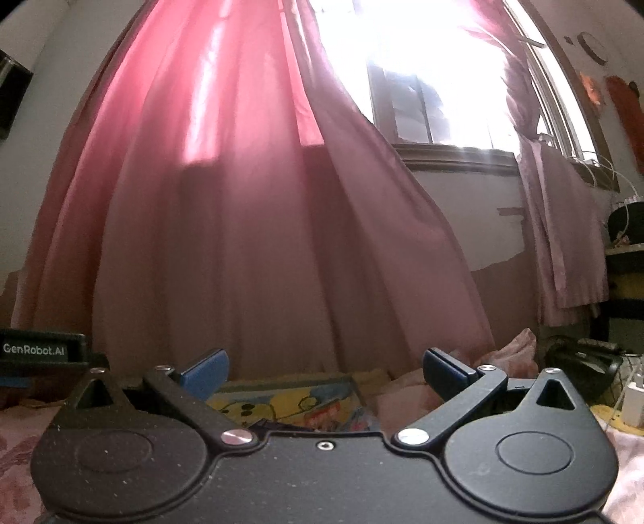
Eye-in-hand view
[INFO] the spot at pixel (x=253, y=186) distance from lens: 58.7 cm
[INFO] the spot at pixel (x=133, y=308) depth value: 55.8 cm
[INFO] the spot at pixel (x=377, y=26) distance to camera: 70.6 cm
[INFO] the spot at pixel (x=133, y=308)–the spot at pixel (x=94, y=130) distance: 41.5 cm
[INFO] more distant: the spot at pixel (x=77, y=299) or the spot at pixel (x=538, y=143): the spot at pixel (x=538, y=143)
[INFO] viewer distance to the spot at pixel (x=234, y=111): 57.9 cm
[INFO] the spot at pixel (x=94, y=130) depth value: 45.4 cm
